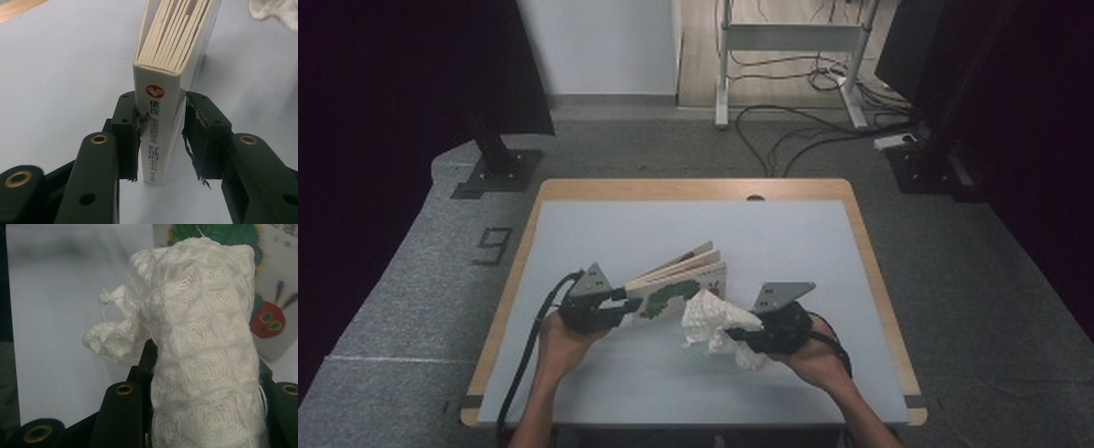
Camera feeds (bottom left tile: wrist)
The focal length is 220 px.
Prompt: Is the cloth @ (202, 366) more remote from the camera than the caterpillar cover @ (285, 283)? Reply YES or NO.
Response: NO

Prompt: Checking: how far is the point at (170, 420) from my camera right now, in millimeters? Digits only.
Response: 63

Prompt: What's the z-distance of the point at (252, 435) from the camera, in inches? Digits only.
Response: 2.3

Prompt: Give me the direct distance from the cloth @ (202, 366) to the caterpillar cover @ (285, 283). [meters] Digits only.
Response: 0.125

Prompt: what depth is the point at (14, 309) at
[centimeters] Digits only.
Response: 26.9

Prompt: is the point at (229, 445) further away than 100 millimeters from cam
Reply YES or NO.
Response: NO

